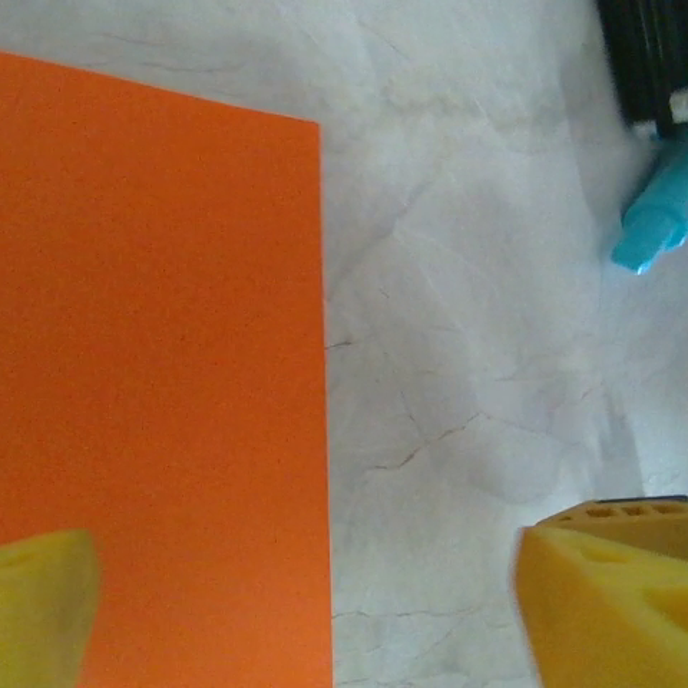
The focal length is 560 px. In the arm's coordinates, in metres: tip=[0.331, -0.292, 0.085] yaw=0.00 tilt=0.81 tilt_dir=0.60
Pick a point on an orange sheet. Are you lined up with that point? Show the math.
Orange sheet: at (139, 221)
Where the gripper would land if it went straight down: (134, 481)
Gap right in the picture ~ 0.001 m
Gap up in the picture ~ 0.065 m
Picture right, in the arm's axes = (cos(yaw), sin(yaw)) = (cos(0.00), sin(0.00)) = (1.000, 0.000)
Picture up, in the arm's axes = (-sin(yaw), cos(yaw)) = (0.000, 1.000)
Move = gap right * picture right + gap up * picture up = 0.001 * (1.000, 0.000) + 0.065 * (0.000, 1.000) = (0.001, 0.065) m
New position = tip + move = (0.331, -0.292) + (0.001, 0.065) = (0.332, -0.227) m
Distance to move = sqrt(0.001**2 + 0.065**2) = 0.065 m
Lined up (within 0.02 m)? 0.065 >= 0.02, so no
